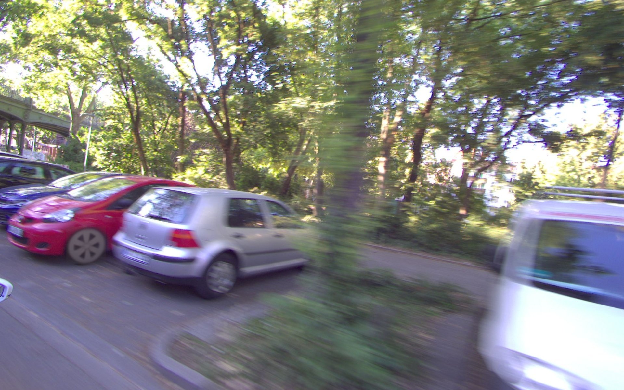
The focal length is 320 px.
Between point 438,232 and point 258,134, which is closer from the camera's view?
point 438,232

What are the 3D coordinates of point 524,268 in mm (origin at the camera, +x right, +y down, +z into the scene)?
(1585, 467, 2412)

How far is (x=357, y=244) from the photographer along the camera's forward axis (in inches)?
101

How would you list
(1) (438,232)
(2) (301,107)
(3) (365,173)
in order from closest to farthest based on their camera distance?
(2) (301,107) → (3) (365,173) → (1) (438,232)

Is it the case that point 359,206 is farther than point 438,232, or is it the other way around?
point 438,232

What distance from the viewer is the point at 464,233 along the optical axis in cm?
942

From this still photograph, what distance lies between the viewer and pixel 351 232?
2.74 m

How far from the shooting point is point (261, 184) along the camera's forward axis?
878 inches

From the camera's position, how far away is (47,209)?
5.02 metres

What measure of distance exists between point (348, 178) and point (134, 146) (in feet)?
80.0

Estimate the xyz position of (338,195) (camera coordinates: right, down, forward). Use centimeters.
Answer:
(22, -7, 279)

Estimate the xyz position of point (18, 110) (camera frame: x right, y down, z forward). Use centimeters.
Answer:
(-3011, -917, 3275)

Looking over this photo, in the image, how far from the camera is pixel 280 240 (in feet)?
17.4

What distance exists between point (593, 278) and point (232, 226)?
13.7ft

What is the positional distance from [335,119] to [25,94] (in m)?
37.3

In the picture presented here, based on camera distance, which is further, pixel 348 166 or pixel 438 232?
pixel 438 232

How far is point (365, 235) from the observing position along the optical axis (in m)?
2.70

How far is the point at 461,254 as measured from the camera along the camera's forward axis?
956cm

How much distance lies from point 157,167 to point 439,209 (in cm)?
2051

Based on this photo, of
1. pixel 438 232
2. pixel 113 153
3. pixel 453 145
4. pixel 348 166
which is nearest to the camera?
pixel 348 166

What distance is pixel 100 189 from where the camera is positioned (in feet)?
18.8

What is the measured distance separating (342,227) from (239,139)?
1421cm

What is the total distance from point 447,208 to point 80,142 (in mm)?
28811
